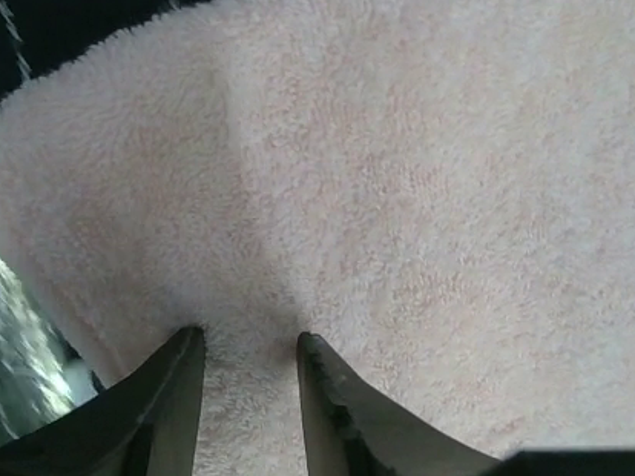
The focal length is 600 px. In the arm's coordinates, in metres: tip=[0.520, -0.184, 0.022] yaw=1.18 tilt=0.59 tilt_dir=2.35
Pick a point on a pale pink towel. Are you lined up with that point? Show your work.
Pale pink towel: at (448, 152)
Where the gripper would land: (241, 333)
Gap right in the picture ≈ 0.052 m
Gap up in the picture ≈ 0.045 m
Picture right, in the arm's axes = (cos(yaw), sin(yaw)) = (cos(1.18), sin(1.18)) = (0.381, 0.925)
Picture up, in the arm's axes = (-sin(yaw), cos(yaw)) = (-0.925, 0.381)
Move = gap right × picture right + gap up × picture up = 0.052 × (0.381, 0.925) + 0.045 × (-0.925, 0.381) = (-0.022, 0.065) m
New position = tip + move = (0.520, -0.184) + (-0.022, 0.065) = (0.498, -0.119) m
Distance to move = √((-0.022)² + 0.065²) = 0.069 m
Lined up (within 0.02 m)? 0.069 ≥ 0.02, so no
